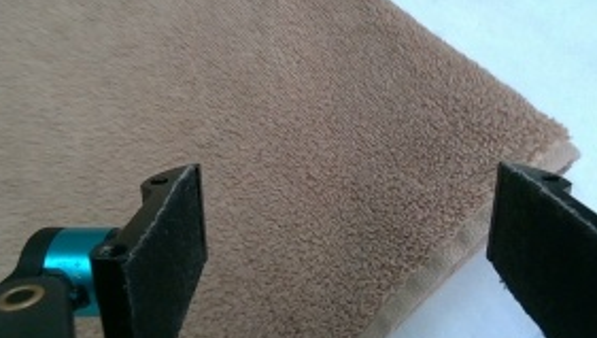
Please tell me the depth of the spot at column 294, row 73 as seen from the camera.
0.18 metres.
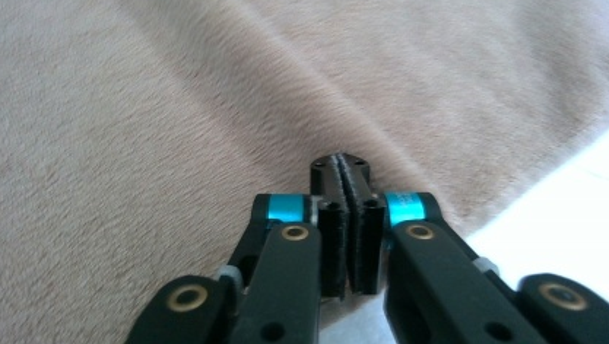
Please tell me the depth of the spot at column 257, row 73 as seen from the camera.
0.14 metres.
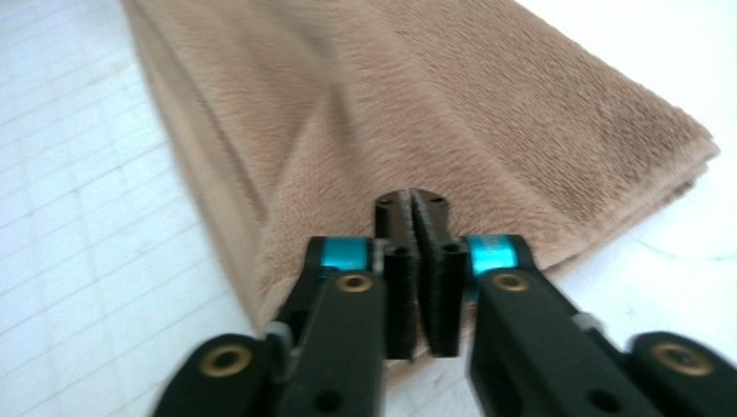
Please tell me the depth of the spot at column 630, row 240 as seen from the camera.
0.15 metres.
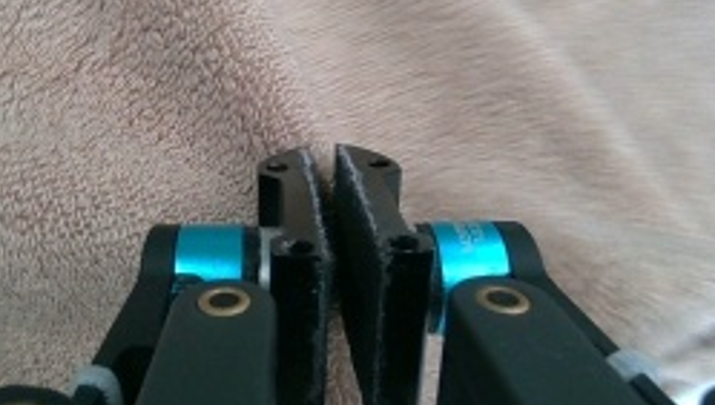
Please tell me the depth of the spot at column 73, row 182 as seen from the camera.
0.13 metres.
